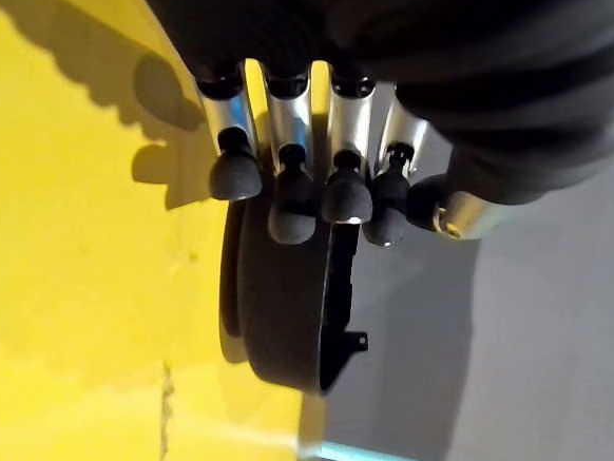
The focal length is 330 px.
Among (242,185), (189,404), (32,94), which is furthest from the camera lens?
(189,404)

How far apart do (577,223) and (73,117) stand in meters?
0.74

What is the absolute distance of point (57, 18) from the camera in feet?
0.27

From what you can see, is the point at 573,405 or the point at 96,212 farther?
the point at 573,405

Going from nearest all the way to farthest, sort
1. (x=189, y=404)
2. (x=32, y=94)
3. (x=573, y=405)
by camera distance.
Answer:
(x=32, y=94) → (x=189, y=404) → (x=573, y=405)

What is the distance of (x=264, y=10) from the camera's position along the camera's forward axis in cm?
6.3

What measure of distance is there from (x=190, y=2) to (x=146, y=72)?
0.05 m

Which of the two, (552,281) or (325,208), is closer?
(325,208)

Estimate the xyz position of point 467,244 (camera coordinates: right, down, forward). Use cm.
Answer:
(32.4, 2.8, 66.1)

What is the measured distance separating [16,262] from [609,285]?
76.7 cm

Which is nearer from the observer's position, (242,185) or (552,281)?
(242,185)

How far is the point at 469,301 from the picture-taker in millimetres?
654

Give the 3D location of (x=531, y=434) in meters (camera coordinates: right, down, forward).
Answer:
(0.422, 0.384, 0.601)

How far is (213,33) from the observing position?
7.2 cm

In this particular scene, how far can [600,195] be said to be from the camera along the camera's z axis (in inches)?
22.46

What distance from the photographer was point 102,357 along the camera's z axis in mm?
104

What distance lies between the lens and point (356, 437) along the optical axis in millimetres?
748

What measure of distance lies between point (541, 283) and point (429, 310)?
0.682ft

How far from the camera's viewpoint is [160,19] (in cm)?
7.3

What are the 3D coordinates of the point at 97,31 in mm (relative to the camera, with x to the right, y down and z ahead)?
(-56, -54, 92)

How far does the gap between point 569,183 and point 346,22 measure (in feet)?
0.17

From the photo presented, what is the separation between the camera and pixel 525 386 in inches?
23.96

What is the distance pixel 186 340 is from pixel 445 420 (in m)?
0.71
